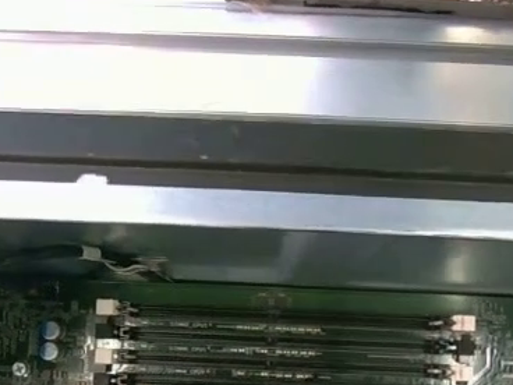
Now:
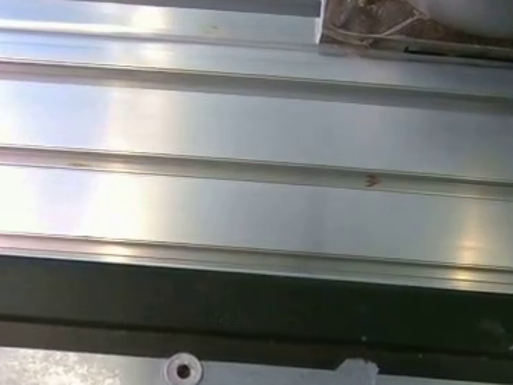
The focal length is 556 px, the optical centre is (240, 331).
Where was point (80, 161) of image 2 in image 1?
hidden
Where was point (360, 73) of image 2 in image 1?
[263, 26]
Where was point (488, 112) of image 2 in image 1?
[383, 58]
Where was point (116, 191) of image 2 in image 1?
hidden
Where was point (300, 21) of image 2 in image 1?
out of view
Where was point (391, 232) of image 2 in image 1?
hidden
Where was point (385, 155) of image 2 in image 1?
[288, 101]
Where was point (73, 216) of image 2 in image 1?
hidden
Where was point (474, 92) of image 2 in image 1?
[369, 40]
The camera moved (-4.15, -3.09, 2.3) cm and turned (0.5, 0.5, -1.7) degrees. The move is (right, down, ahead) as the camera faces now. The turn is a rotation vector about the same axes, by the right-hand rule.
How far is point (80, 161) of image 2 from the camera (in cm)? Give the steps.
Match in image 1: hidden, so can't triangulate
Depth by eye ≈ 25.0 cm
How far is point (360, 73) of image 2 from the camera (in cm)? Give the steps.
Match in image 1: (263, 26)
Lens distortion: small
With the camera's turn undone = (263, 26) rotated by (-0.5, -0.5, 1.7) degrees = (267, 33)
Disparity in x = 267 - 360 = -93 px
Pixels from centre = 267 - 240 = 27 px
Depth = (focal length · move right - pixels from centre · move ahead) / disparity = (556 · (-4.15) - 27 · 2.3) / (-93) = (-2307.4 - 62.1) / (-93) = -2369.5 / (-93) = 25.5 cm
